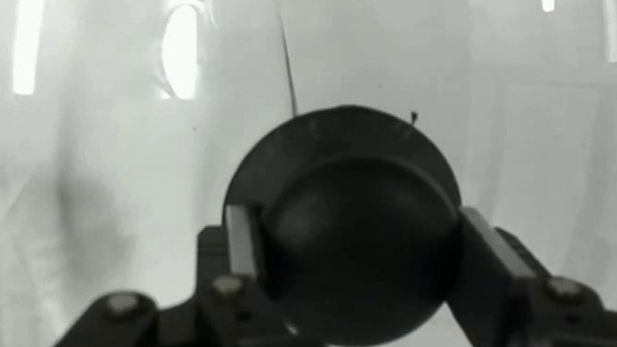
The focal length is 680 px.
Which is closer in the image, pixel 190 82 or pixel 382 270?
pixel 382 270

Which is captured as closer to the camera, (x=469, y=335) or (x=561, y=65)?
(x=469, y=335)

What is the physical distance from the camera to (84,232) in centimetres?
29.0

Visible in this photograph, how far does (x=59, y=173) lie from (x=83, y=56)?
0.052 m

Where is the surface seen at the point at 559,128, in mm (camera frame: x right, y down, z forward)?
(100, -18, 291)

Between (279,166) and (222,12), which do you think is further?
(222,12)

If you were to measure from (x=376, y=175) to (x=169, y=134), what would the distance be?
0.492ft

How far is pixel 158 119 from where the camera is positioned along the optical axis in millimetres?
283

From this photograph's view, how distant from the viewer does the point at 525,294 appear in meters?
0.134

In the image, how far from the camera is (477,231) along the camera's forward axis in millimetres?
158

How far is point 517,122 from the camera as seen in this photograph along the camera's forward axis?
290mm

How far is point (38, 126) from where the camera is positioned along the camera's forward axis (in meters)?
0.282

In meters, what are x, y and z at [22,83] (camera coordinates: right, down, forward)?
(-0.121, -0.039, 0.278)

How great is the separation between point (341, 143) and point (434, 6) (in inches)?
5.51

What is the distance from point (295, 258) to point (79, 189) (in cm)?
16.5

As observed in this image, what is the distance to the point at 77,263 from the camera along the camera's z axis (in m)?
0.293

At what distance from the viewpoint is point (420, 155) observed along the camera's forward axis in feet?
0.541

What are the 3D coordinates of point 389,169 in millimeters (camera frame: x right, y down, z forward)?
(18, -1, 156)

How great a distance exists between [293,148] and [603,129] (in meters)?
0.177

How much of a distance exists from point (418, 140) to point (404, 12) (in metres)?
0.126

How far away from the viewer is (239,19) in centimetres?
27.8
